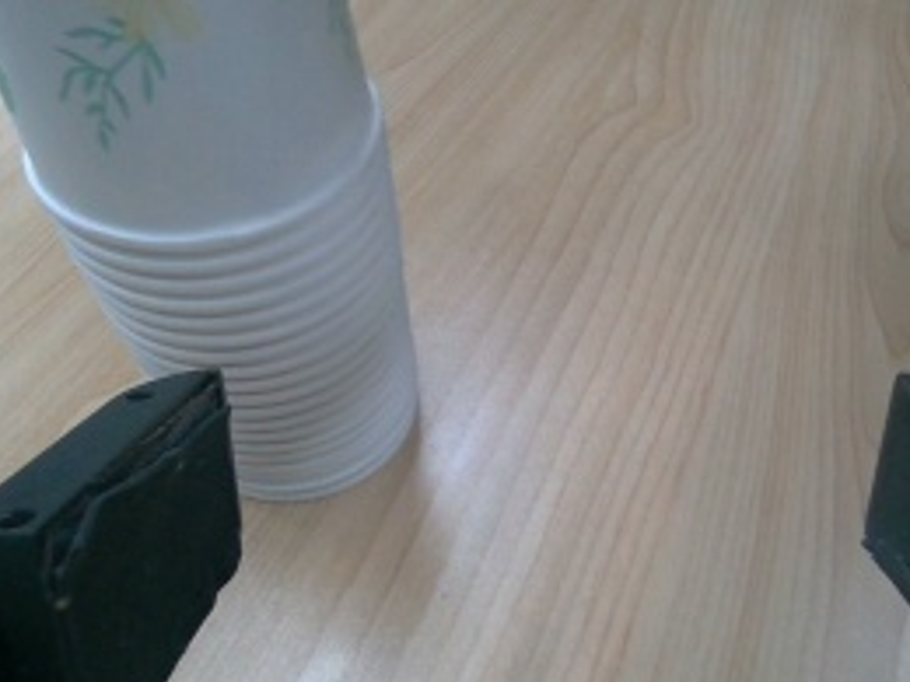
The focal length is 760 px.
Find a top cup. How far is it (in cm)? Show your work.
Pixel: (190, 103)
Edge pixels: (15, 117), (369, 117)
Size in pixels = 369 - 15 = 354 px
Physical size ≈ 6.1 cm
Distance = focal length * physical size / size in pixels = 760 * 6.1 / 354 = 13.1 cm
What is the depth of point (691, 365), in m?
0.250
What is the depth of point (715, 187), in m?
0.301
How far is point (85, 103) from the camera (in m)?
0.119
